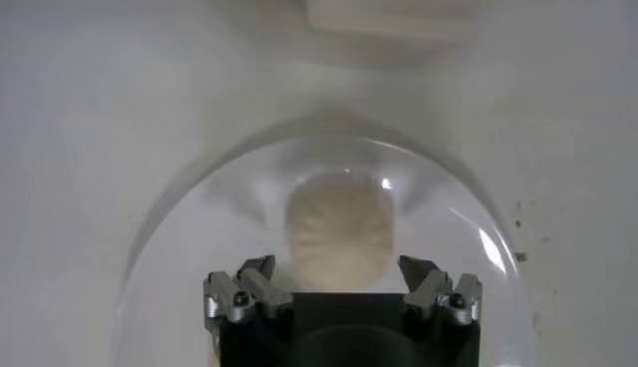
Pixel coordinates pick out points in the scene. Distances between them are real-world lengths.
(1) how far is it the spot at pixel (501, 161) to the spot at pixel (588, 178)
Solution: ~89 mm
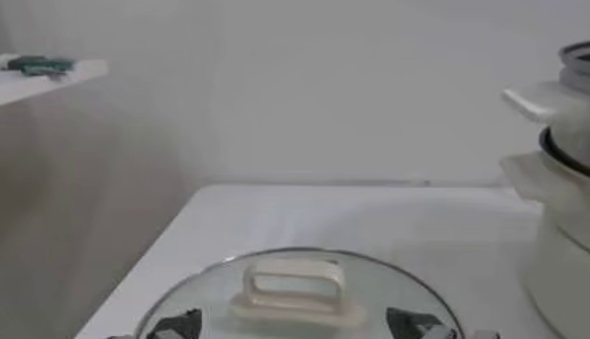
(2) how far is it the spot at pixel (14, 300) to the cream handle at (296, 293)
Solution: ~801 mm
